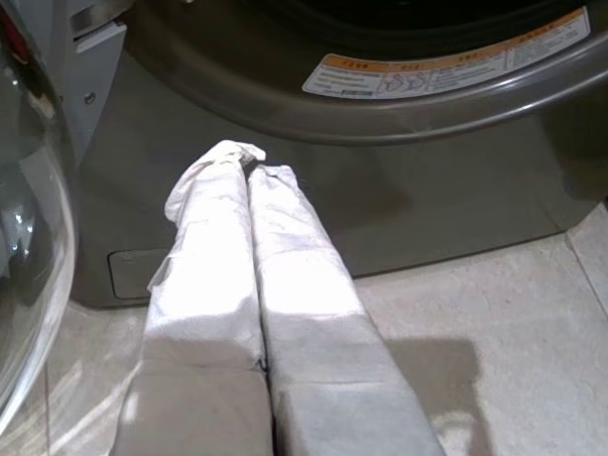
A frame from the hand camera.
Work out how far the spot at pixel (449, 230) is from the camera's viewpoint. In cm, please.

77.8

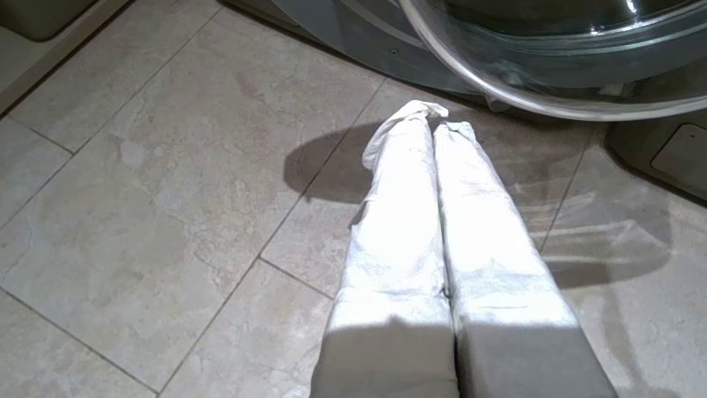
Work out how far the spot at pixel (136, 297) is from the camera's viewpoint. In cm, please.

76.2

